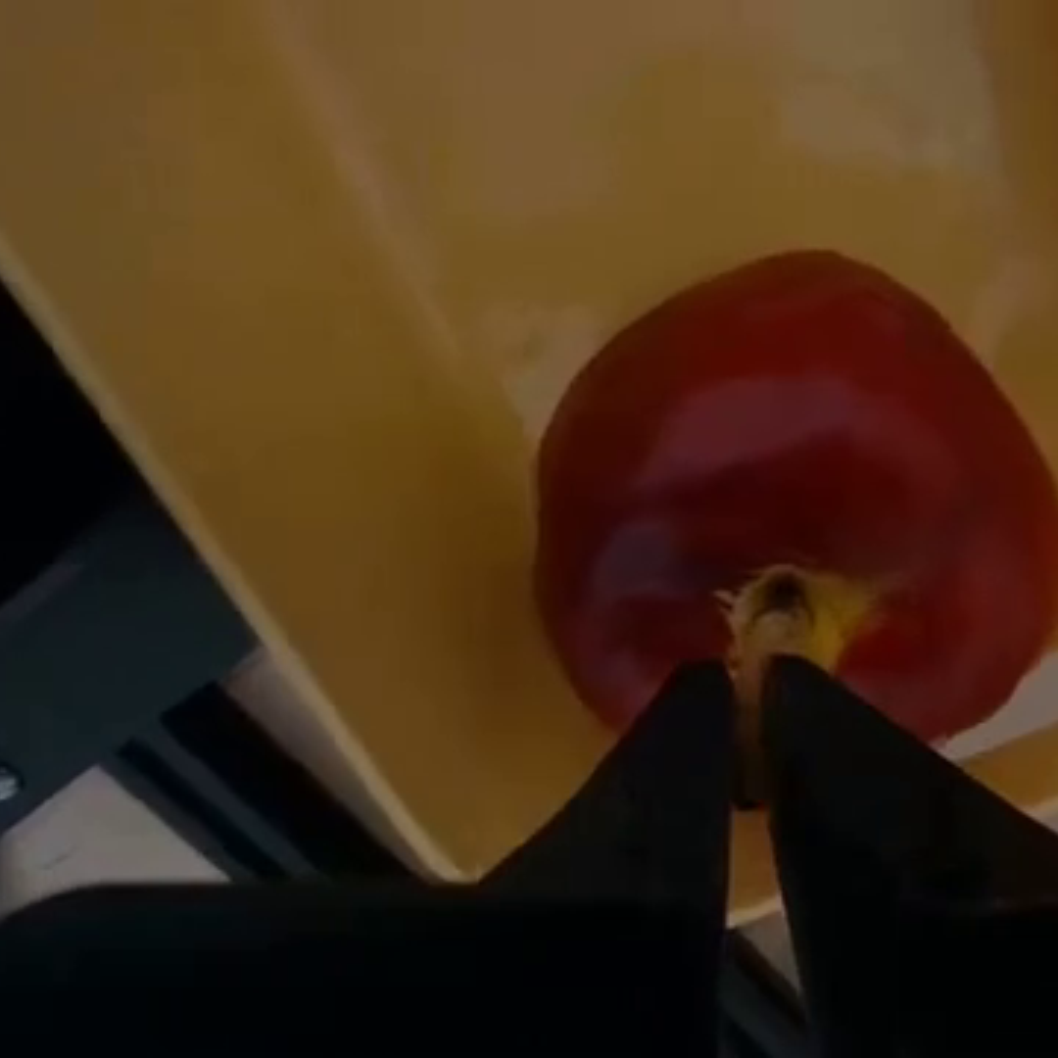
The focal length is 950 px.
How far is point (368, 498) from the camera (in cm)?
16.2
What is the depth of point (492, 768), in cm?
16.4
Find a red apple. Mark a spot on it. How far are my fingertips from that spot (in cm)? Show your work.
Where the fingertips would meet: pixel (758, 704), depth ≈ 11.0 cm
Red apple: pixel (797, 486), depth ≈ 11.1 cm
Forward = object depth - fingertip depth = 11.1 - 11.0 = 0.1 cm
Right of the fingertips ≈ 0.5 cm
Down from the fingertips ≈ -2.5 cm
Straight-line distance = √(forward² + right² + down²) = √(0.1² + 0.5² + (-2.5)²) = 2.6 cm
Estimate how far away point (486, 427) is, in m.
0.194
